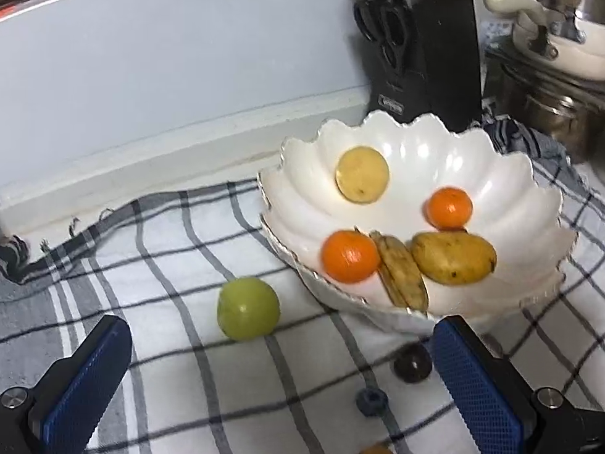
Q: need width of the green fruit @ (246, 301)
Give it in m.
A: about 0.046 m
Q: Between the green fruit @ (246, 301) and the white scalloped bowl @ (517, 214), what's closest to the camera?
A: the green fruit
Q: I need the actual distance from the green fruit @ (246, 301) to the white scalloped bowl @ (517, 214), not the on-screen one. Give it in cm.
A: about 28.1 cm
